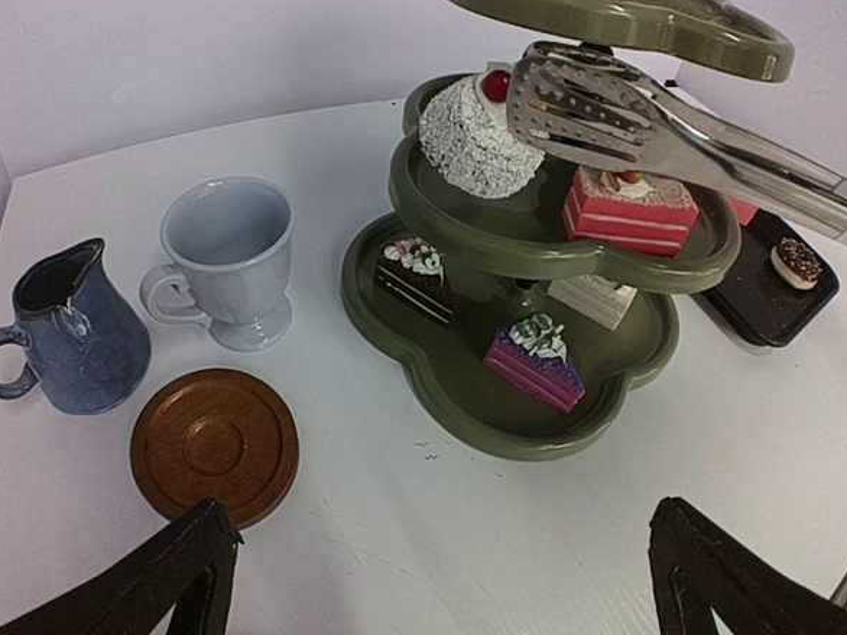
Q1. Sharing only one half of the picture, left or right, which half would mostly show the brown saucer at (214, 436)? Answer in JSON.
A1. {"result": "left"}

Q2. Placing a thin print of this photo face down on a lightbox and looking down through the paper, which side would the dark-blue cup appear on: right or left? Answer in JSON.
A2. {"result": "right"}

